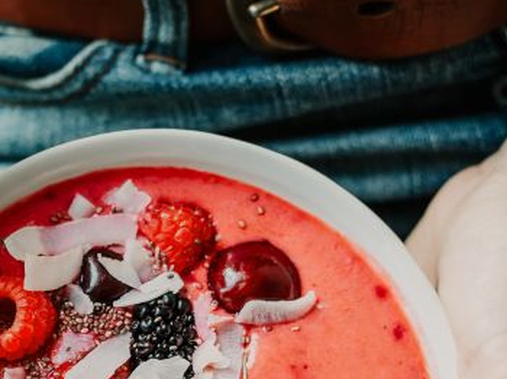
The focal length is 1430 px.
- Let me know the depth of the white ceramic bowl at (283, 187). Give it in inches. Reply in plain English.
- The white ceramic bowl at (283, 187) appears at a camera distance of 14.5 in.
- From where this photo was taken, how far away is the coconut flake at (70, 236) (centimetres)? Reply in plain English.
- The camera is separated from the coconut flake at (70, 236) by 37.1 cm.
